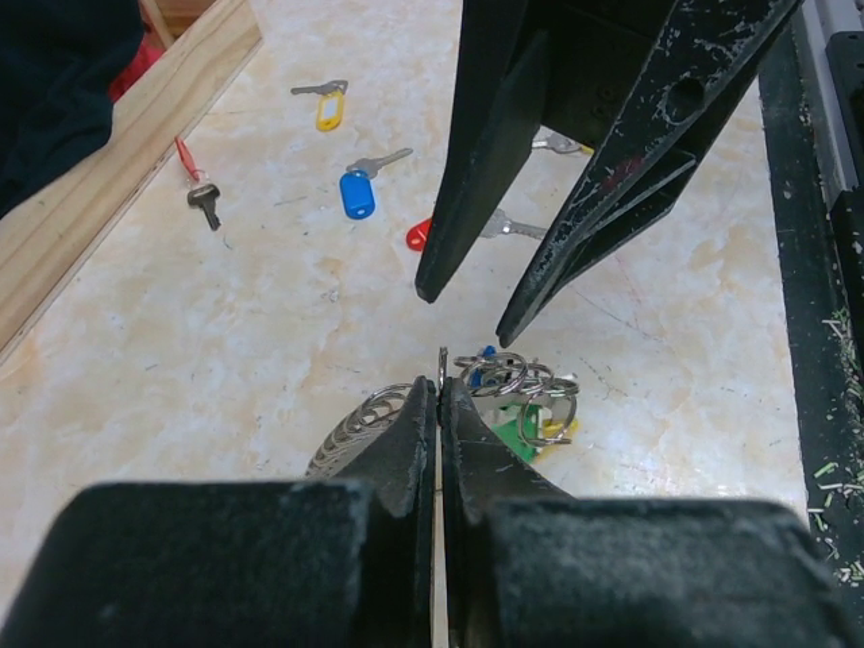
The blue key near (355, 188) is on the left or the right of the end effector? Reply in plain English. Left!
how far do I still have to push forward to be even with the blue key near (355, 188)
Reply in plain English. Roughly 24.1cm ahead of the tips.
